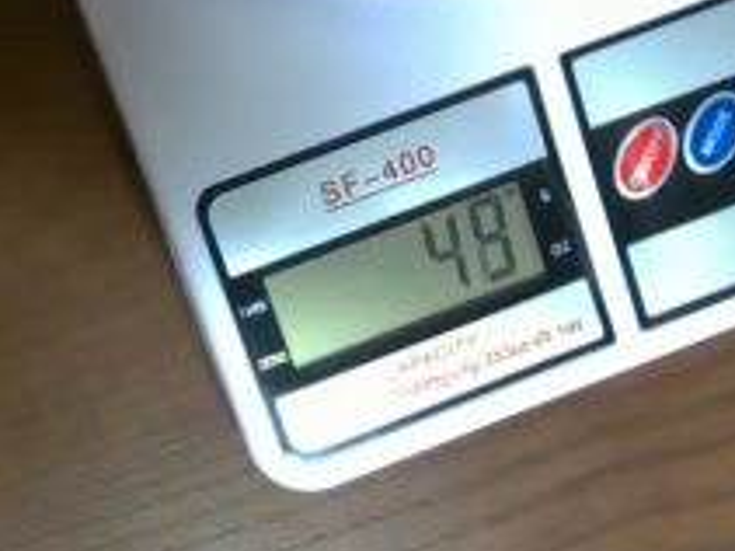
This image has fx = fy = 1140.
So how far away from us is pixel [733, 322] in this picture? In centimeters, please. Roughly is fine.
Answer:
24
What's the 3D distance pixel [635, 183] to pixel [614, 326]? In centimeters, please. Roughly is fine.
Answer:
3
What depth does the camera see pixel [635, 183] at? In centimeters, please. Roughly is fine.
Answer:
23
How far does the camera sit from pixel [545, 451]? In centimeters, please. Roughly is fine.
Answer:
24
